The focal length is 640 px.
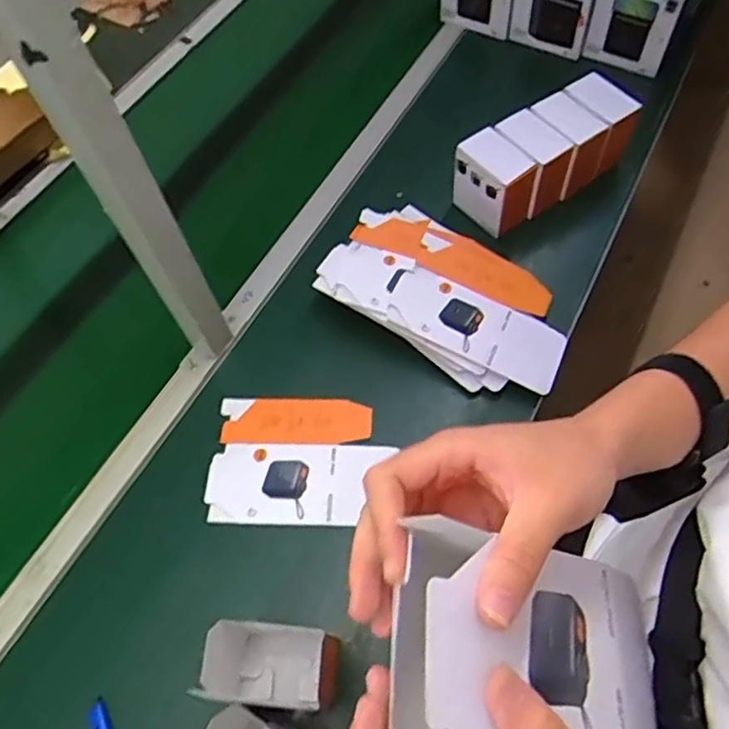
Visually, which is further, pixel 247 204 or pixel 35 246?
pixel 247 204

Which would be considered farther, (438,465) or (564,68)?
(564,68)

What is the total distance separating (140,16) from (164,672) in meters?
1.14

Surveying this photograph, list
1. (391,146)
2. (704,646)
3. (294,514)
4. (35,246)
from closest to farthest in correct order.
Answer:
1. (704,646)
2. (294,514)
3. (35,246)
4. (391,146)

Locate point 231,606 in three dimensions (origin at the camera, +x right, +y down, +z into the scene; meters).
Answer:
(-0.148, 0.271, 0.742)

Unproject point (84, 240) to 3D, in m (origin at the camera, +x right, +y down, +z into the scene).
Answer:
(-0.441, -0.196, 1.022)

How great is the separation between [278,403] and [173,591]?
0.24 meters

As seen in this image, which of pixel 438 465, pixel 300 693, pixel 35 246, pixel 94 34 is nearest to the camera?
pixel 438 465

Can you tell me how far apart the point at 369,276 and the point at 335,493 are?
0.900 feet

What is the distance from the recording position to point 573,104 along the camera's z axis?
0.87 m

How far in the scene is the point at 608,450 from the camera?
0.32 metres

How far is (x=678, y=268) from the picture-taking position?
65.03 inches

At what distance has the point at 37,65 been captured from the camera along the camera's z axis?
47.3cm

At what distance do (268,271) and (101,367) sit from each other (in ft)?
0.83

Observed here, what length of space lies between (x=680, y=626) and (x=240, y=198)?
6.353ft

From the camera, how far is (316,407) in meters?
0.81

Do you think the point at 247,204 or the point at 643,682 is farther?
the point at 247,204

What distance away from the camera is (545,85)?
1.14m

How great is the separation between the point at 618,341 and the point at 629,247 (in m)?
0.26

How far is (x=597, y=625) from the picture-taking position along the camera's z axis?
332 millimetres

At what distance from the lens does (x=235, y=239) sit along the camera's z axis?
2.20m

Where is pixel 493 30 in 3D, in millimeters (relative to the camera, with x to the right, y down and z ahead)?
(229, -589, 1087)

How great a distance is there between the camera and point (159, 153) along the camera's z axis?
193.4 centimetres
